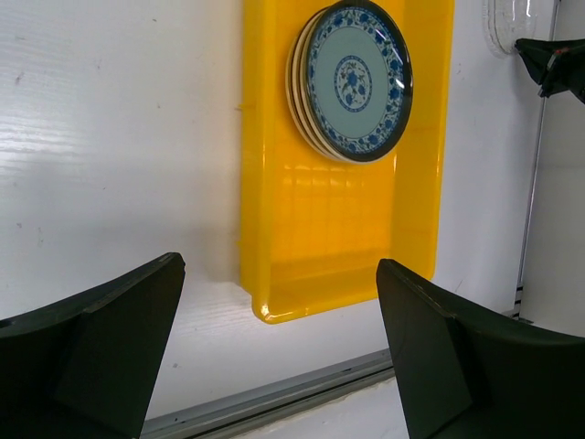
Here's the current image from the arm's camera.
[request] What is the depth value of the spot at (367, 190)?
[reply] The spot at (367, 190) sits about 43.4 centimeters away.
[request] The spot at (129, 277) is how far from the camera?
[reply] I'd estimate 11.3 centimeters.
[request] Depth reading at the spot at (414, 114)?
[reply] Roughly 42.7 centimeters.
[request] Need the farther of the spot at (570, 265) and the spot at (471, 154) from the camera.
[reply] The spot at (570, 265) is deeper.
